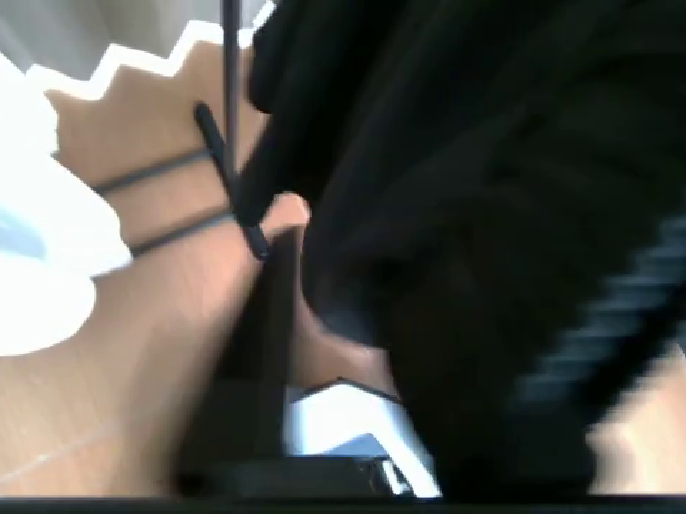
> Distance of the spot at pixel x=70, y=72 from the lens? Roughly is fine. Reply in plain English.
Roughly 39 inches.
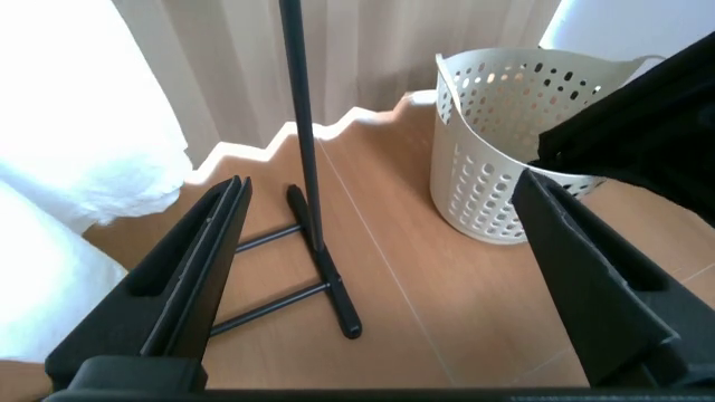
> Distance of the spot at pixel x=622, y=140 from the lens? Roughly is fine. Reply in plain English.
Roughly 23 inches.
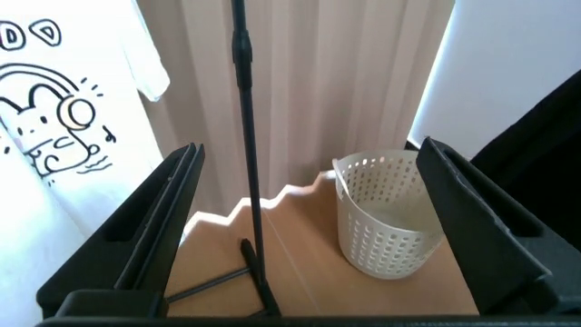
> Distance of the spot at pixel x=193, y=223 from the lens? Roughly is fine. Reply in plain English.
Roughly 48 inches.
